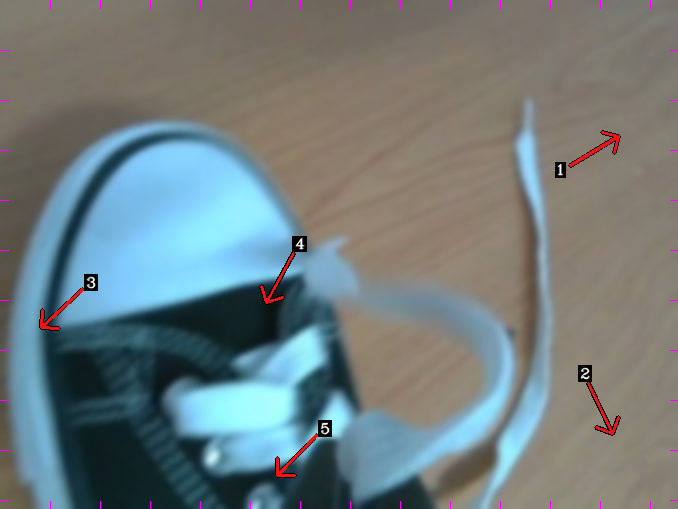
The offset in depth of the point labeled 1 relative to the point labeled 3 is 21.0cm.
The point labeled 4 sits 17.0cm from the camera.
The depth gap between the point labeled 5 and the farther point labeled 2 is 12.7cm.
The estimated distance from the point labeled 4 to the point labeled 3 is 5.5cm.
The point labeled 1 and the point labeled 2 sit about 17.6cm from each other.
